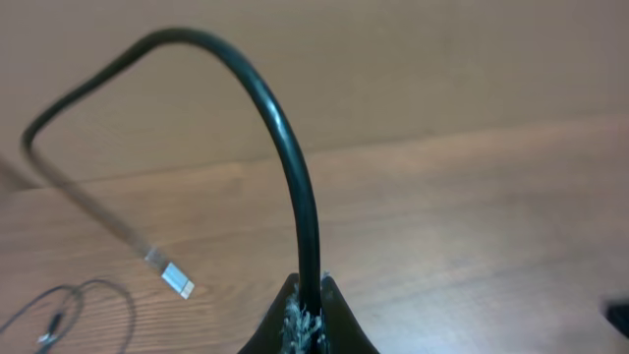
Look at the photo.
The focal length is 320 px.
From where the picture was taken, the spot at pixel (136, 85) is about 49 centimeters away.
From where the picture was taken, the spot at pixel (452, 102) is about 55 centimeters away.
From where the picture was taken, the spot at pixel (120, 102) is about 51 centimeters away.
